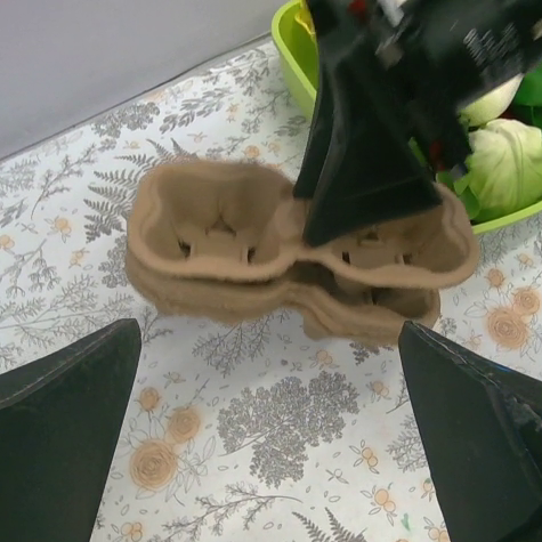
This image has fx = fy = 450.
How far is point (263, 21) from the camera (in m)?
0.602
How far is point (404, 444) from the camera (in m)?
0.403
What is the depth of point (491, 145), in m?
0.406
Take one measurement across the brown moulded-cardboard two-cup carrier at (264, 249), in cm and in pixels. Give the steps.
Real size ≈ 19.6 cm
Edge pixels: (128, 234), (471, 272)
Size in the image = √((471 - 128)² + (272 - 234)²) = 345 px
